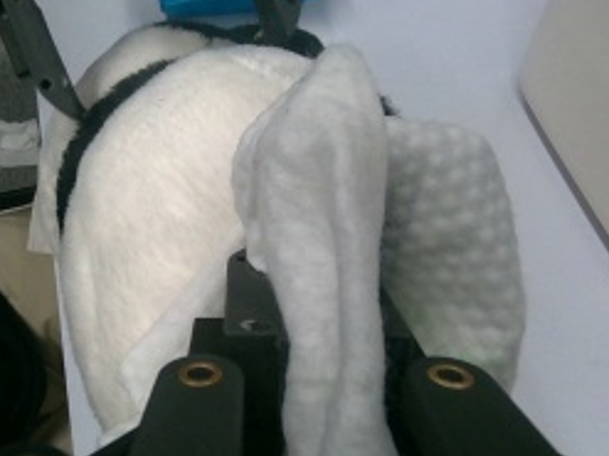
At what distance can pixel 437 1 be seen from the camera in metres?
0.409

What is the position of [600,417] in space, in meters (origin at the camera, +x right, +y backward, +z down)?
(0.135, -0.260, 0.088)

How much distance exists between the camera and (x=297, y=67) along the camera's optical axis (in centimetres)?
16.2

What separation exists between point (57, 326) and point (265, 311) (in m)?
0.364

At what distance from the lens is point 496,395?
0.231 feet

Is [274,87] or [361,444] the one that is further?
[274,87]

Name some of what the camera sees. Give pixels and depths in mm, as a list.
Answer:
- white wipe (334, 237): 84 mm

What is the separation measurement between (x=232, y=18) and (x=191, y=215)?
0.303 metres

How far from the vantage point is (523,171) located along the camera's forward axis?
332 mm

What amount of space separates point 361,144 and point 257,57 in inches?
3.62

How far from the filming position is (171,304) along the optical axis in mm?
117

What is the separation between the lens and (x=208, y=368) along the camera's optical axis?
72 millimetres

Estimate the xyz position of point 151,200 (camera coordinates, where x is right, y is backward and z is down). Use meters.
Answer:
(-0.041, -0.141, -0.007)

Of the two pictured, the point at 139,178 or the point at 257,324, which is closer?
the point at 257,324

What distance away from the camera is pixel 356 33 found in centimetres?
39.3

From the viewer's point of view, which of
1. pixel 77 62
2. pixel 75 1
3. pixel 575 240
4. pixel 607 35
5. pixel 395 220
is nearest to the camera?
pixel 395 220

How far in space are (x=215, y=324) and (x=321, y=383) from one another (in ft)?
0.069

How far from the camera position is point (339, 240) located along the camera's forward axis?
0.270 ft
